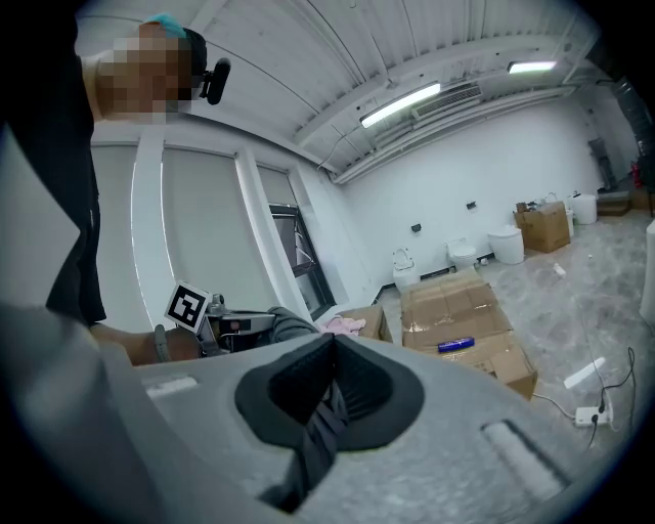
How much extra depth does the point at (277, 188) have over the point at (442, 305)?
My estimate is 1.24 m.
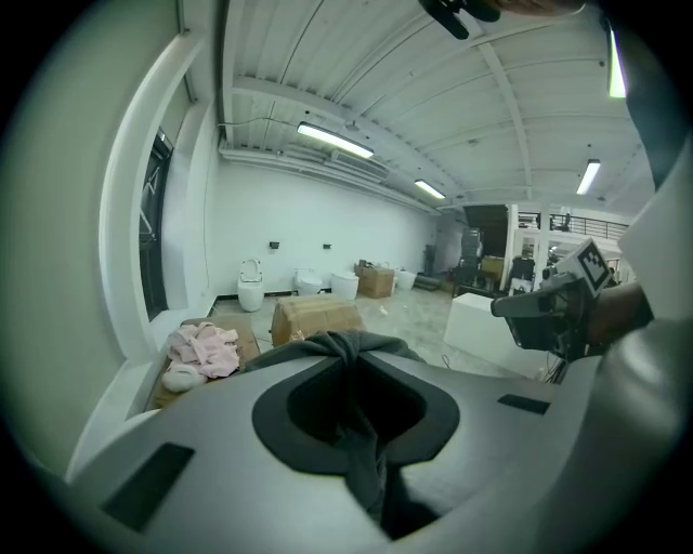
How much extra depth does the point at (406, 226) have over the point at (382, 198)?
My estimate is 0.72 m.
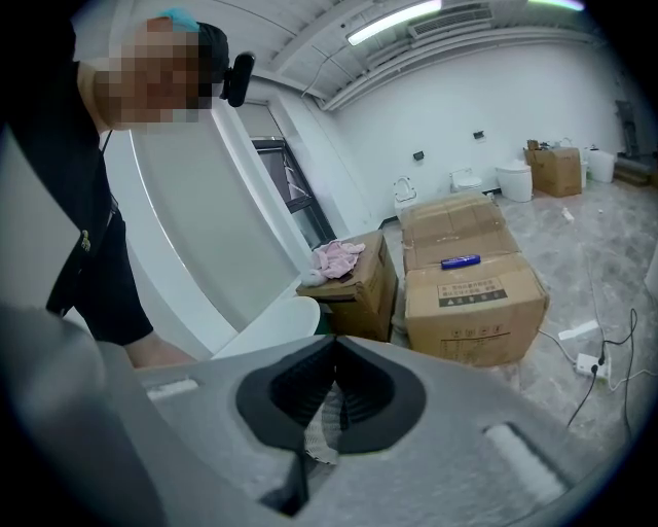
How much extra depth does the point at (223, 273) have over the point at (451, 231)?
My estimate is 0.36 m.
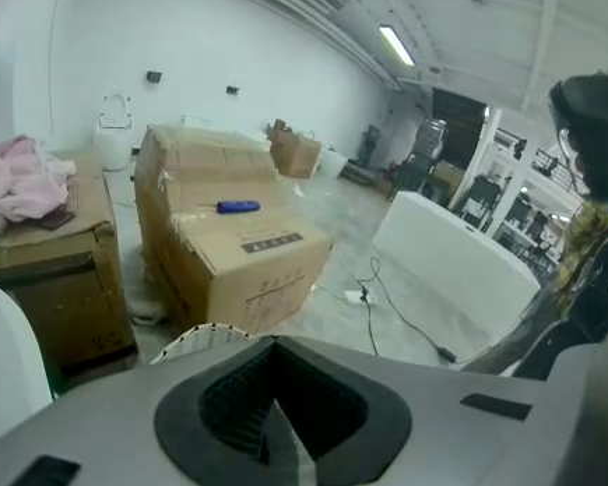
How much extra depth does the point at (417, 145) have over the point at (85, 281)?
My estimate is 4.12 m.
